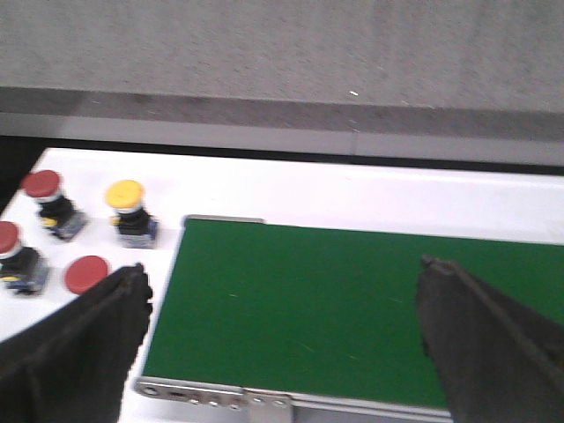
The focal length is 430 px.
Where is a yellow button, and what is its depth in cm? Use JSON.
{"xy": [124, 194], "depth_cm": 42.8}
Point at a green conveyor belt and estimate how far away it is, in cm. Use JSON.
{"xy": [291, 308], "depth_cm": 34.9}
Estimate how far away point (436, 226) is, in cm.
49.2
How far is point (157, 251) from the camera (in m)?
0.47
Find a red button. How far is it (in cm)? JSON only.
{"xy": [86, 270], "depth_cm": 36.6}
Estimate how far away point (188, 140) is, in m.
0.57
